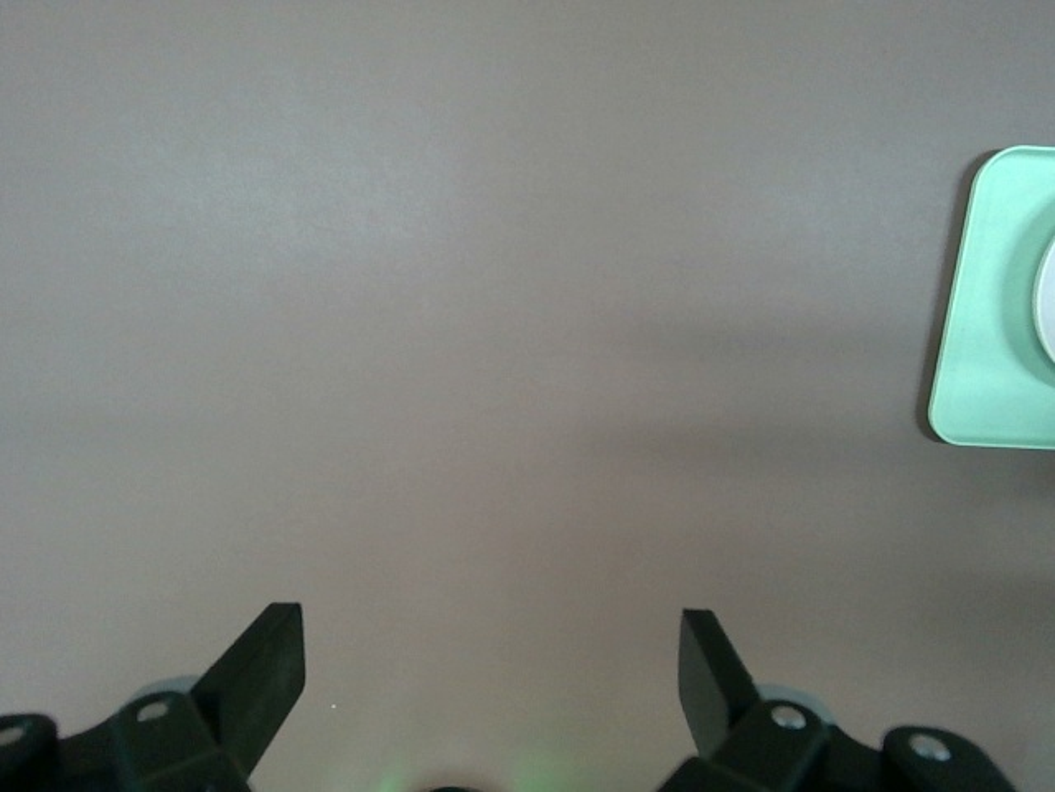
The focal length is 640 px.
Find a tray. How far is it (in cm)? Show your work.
Pixel: (994, 378)
Endpoints: (992, 157), (992, 446)
Size in the image = 446 − 157 = 289 px
Actual size ≈ 26.2 cm
Depth = focal length × actual size ÷ size in the image = 640 × 26.2 ÷ 289 = 58.0 cm
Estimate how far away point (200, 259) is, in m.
0.562
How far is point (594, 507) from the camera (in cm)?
61.6
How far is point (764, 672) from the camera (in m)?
0.654
